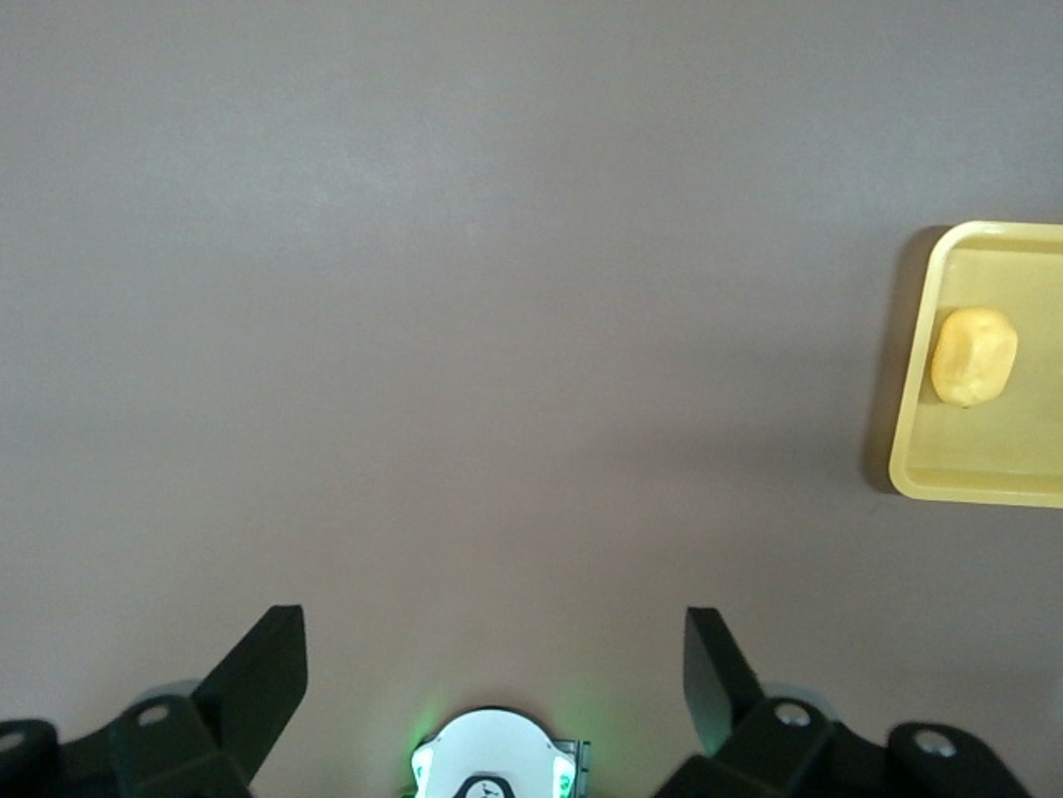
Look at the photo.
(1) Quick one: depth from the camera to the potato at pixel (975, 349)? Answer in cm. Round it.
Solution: around 56cm
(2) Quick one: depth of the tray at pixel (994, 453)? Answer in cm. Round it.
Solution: around 62cm
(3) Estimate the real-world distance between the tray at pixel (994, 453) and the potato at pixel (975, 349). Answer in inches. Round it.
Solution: around 5in
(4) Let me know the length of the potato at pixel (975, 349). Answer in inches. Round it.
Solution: around 4in
